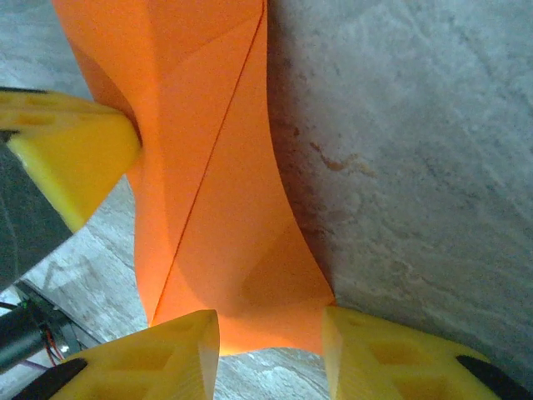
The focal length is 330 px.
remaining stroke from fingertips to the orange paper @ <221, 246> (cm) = 1.9
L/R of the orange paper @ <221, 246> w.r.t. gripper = left
